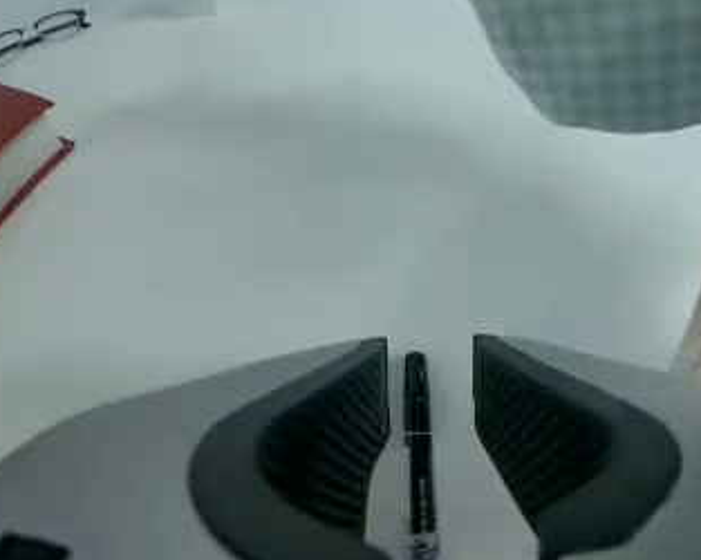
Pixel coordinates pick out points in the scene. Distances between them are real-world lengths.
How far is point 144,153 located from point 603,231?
29.4 centimetres

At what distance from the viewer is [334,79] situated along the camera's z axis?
243 millimetres

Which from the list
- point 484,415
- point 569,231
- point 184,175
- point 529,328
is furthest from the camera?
point 184,175

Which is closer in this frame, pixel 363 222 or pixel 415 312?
pixel 415 312

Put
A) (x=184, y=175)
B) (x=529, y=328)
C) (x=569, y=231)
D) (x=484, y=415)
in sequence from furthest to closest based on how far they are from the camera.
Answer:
(x=184, y=175), (x=569, y=231), (x=529, y=328), (x=484, y=415)

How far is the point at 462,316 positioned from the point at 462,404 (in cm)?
3.8

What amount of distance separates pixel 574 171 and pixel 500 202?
6.9 centimetres

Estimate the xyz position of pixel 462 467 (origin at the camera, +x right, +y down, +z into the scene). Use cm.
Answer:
(3.8, 7.3, 12.4)

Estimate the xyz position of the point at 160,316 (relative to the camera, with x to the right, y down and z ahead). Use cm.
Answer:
(-8.7, 2.0, 15.8)

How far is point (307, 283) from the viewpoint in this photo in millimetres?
165

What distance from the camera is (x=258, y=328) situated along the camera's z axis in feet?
0.513

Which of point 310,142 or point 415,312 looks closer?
point 415,312

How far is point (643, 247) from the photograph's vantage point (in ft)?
0.510

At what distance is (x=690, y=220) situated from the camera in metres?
0.158

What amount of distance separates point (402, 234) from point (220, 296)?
0.093 meters

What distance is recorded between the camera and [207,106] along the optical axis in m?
0.225

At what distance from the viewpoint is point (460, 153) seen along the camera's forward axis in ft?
0.660

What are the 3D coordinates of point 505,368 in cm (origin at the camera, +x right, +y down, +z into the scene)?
(4.0, 2.6, 8.7)

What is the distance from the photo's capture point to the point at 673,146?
19.3 centimetres

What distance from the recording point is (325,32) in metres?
0.278

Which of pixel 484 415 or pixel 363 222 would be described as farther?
pixel 363 222

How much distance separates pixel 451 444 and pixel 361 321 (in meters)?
0.062

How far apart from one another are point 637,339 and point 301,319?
0.160 m
